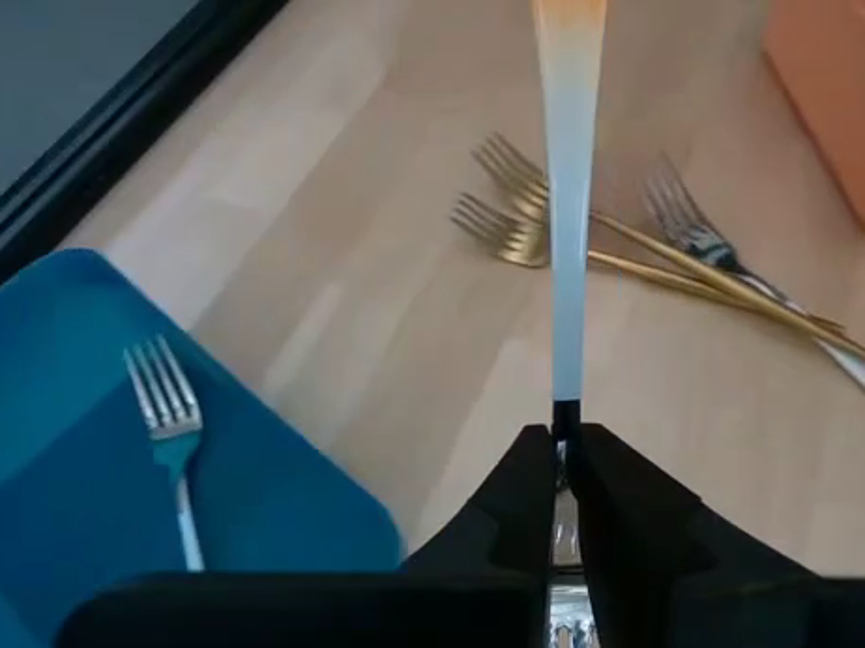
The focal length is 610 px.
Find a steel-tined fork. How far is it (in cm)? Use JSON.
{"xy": [171, 412], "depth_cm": 25.9}
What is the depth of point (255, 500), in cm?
24.5
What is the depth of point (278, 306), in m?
0.292
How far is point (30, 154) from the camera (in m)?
0.335
